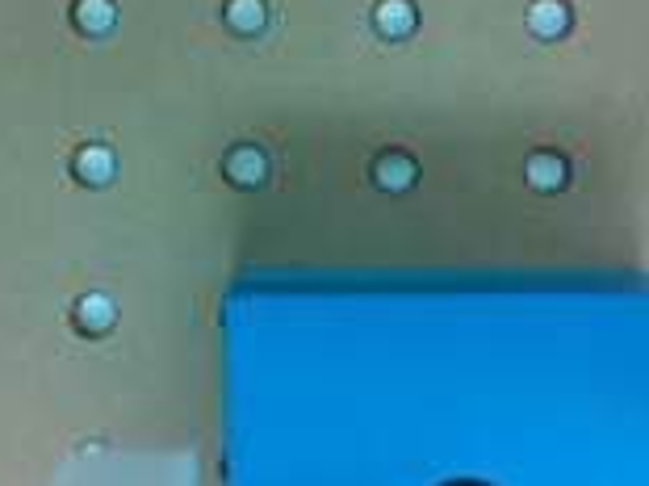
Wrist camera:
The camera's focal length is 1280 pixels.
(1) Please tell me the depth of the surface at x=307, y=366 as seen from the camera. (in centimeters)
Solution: The surface at x=307, y=366 sits about 18.2 centimeters away.
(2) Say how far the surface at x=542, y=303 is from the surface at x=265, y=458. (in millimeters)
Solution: It comes to 44 millimeters.
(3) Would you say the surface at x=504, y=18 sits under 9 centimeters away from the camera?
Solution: No.
